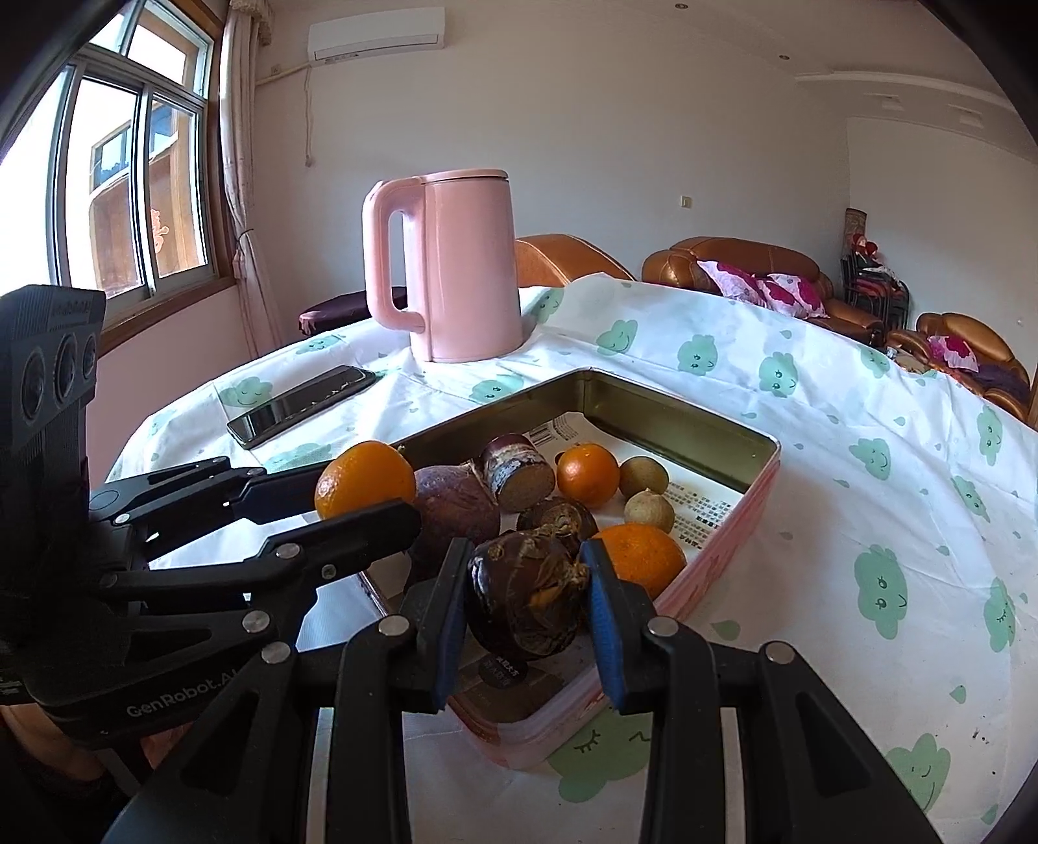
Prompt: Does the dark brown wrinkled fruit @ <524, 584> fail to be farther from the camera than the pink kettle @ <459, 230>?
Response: yes

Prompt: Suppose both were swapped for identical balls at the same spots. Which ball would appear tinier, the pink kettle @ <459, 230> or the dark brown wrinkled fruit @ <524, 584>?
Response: the pink kettle

